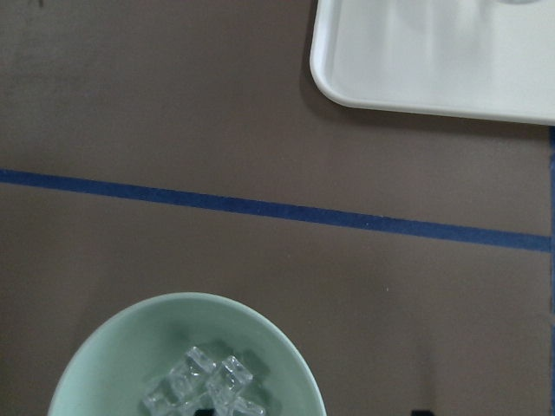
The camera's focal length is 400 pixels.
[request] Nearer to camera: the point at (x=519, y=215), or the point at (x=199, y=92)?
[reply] the point at (x=519, y=215)
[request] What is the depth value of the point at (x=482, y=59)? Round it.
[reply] 11 inches
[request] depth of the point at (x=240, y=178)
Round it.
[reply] 11 inches
